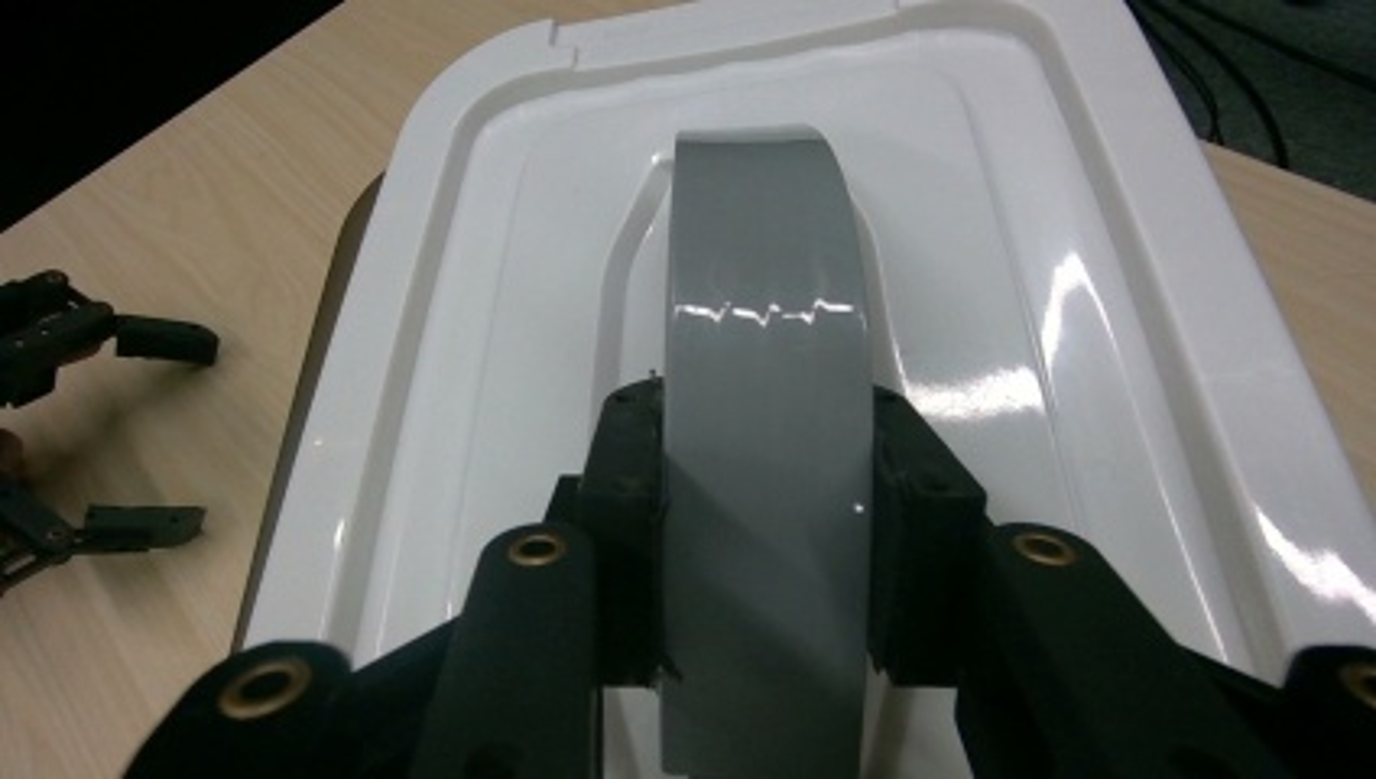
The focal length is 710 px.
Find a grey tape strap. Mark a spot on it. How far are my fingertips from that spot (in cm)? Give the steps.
Where the fingertips would meet: at (742, 430), depth ≈ 11.2 cm
Grey tape strap: at (761, 511), depth ≈ 8.0 cm
Forward = object depth - fingertip depth = 8.0 - 11.2 = -3.2 cm
Right of the fingertips ≈ 0.0 cm
Down from the fingertips ≈ 0.7 cm
Straight-line distance = sqrt(forward^2 + right^2 + down^2) = sqrt((-3.2)^2 + 0.0^2 + 0.7^2) = 3.3 cm
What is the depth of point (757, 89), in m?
0.169
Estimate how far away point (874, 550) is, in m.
0.079
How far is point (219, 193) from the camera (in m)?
0.418
